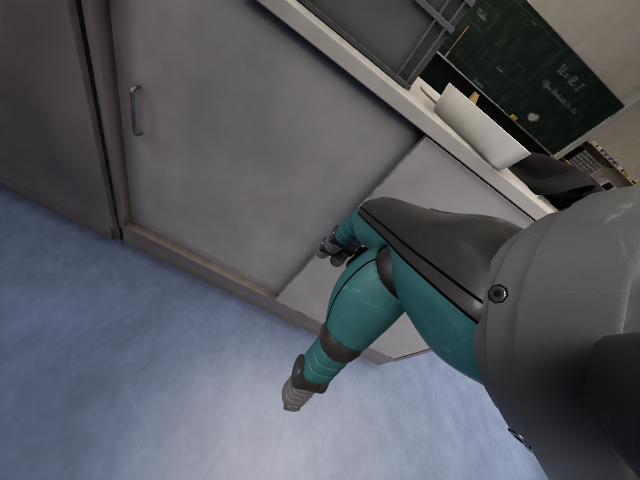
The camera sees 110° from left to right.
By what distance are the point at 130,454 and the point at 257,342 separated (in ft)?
1.487

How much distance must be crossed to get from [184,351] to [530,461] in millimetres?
2027

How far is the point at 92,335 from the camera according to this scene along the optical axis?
28.66 inches

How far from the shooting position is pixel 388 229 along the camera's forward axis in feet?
0.308

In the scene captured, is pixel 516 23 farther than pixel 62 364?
Yes

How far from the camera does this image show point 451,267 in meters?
0.060

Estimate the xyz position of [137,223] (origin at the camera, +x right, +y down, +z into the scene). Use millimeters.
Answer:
(-702, -63, 869)

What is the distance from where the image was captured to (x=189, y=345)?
839 millimetres

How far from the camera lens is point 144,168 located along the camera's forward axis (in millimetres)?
674

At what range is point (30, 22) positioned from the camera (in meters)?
0.431

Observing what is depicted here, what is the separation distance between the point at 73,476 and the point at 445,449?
1420 millimetres

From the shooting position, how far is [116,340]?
0.749 meters

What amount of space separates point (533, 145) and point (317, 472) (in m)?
6.504

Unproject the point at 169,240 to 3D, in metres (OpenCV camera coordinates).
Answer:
(-0.595, 0.002, 0.893)

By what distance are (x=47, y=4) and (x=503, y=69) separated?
18.739 ft

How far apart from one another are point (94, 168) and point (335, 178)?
700 millimetres

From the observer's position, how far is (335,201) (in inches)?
23.85

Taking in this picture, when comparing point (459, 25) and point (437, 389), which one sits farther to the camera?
point (459, 25)

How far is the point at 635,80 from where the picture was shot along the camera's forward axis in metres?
3.853

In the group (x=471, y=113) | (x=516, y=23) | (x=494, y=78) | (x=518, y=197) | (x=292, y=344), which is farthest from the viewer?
(x=494, y=78)

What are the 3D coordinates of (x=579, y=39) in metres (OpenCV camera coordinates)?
(4.236, -3.273, 3.686)

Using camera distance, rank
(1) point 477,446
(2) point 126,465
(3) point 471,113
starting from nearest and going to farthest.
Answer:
(3) point 471,113 → (2) point 126,465 → (1) point 477,446

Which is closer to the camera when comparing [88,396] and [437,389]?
[88,396]
